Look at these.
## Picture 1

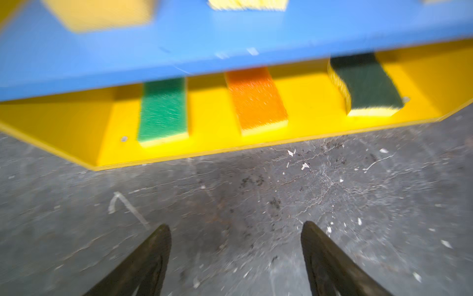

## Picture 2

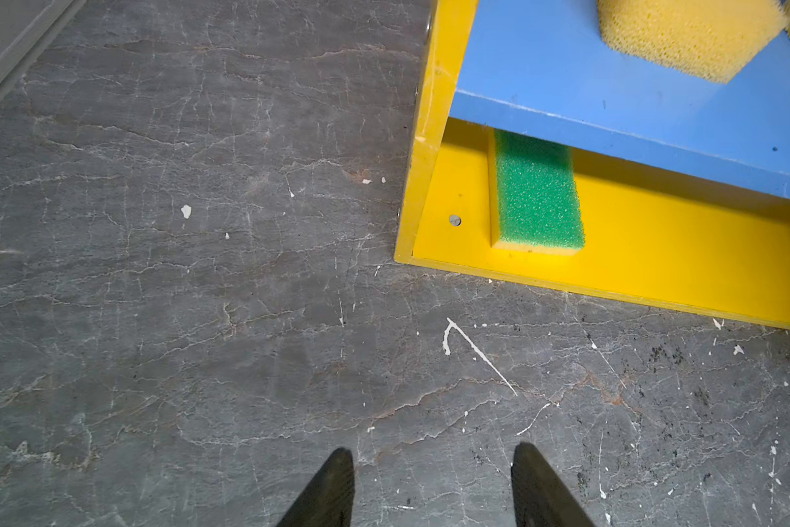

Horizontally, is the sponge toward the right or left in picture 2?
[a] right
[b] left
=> [a]
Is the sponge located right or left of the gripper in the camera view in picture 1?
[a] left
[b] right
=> [a]
